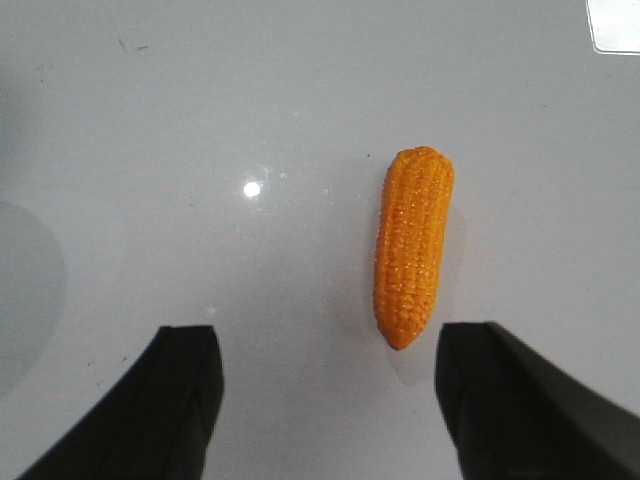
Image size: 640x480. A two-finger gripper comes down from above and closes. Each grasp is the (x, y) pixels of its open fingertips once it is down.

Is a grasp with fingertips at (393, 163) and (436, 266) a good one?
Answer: No

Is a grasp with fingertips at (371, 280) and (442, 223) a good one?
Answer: No

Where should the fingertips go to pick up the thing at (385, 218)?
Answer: [[360, 242], [456, 260]]

